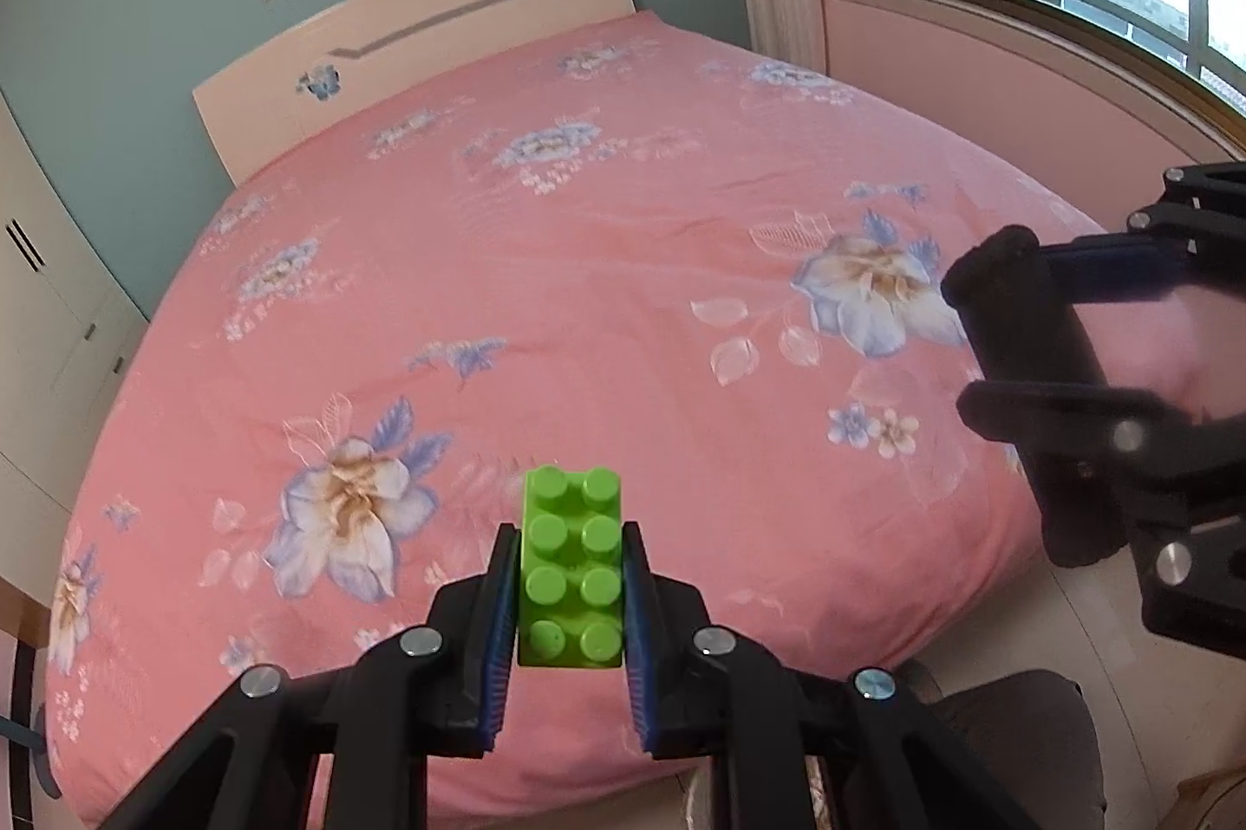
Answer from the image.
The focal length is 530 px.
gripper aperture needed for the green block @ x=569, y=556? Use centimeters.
About 2.0 cm.
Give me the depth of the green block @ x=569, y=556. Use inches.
About 4.1 in.
